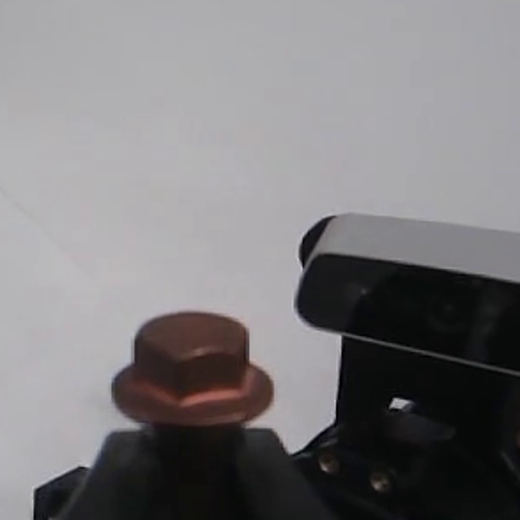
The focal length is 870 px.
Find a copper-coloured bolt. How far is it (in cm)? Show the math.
Position in the image: (191, 375)
Opposite edges: (192, 312), (192, 427)
Size in pixels = 427 - 312 = 115 px
Real size ≈ 1.4 cm
Depth = focal length * real size / size in pixels = 870 * 1.4 / 115 = 10.6 cm
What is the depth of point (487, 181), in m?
0.64
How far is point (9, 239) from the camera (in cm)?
74.0
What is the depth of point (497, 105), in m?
0.62
